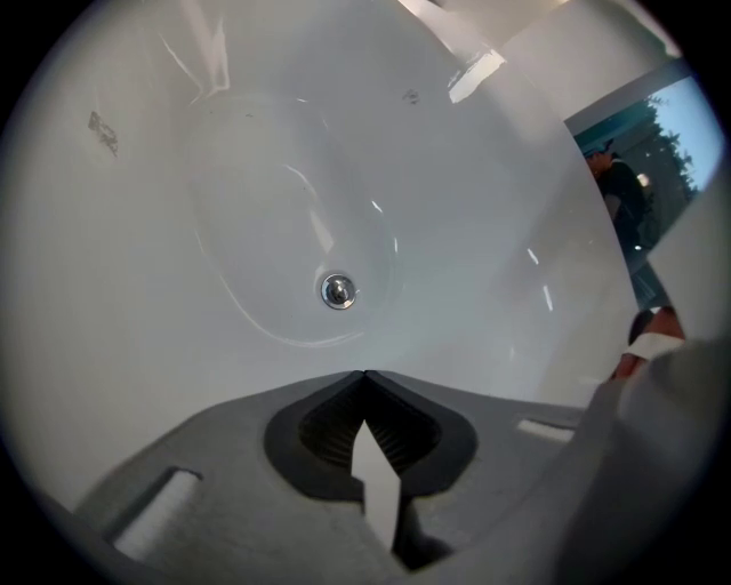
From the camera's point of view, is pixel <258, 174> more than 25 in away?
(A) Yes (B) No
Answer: (B)
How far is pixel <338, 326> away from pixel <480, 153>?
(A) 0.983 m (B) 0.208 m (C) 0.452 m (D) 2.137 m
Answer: (C)
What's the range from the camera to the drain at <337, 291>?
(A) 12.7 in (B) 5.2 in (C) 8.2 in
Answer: (A)
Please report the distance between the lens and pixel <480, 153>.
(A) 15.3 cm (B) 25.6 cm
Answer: (B)
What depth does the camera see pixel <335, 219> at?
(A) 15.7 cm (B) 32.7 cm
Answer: (B)
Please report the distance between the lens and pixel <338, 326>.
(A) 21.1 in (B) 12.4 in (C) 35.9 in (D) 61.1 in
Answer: (B)
